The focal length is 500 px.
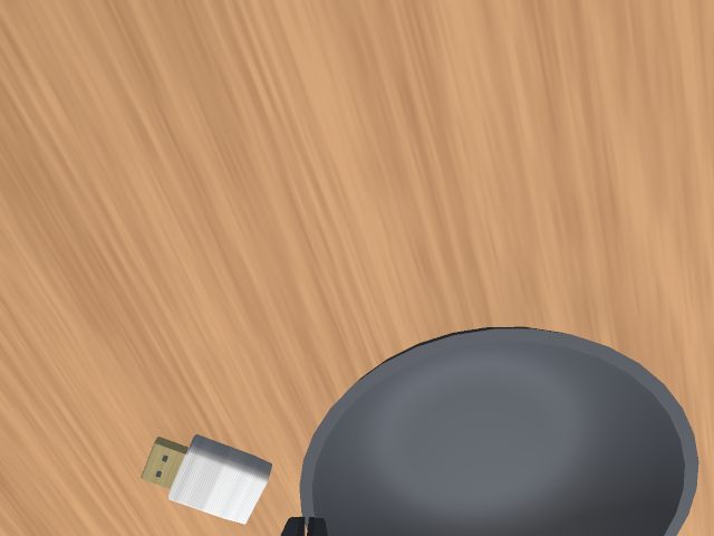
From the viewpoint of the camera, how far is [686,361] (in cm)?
12.8

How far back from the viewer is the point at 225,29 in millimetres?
102

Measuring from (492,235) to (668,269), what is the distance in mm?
43

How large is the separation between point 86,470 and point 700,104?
184 mm

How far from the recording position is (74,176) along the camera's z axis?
11.4cm

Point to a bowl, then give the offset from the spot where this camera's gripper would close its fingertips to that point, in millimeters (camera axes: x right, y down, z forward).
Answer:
[503, 443], offset (52, -14, 15)

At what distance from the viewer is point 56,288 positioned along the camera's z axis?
0.12 m

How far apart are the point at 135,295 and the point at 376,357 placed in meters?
0.06

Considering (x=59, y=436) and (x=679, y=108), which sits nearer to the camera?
(x=679, y=108)

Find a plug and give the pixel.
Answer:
[209,476]

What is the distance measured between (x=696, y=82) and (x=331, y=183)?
0.08m

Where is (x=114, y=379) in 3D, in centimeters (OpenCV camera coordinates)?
(-6.6, 3.0, 13.5)

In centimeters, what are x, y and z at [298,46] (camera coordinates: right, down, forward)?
(-1.2, -4.6, 10.3)

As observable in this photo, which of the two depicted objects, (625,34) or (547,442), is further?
(547,442)

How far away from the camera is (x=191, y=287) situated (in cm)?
12.4

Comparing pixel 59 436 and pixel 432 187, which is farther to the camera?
pixel 59 436

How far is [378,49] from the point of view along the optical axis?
103mm

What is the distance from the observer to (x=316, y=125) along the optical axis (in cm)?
10.9

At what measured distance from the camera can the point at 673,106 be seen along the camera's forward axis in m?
0.10
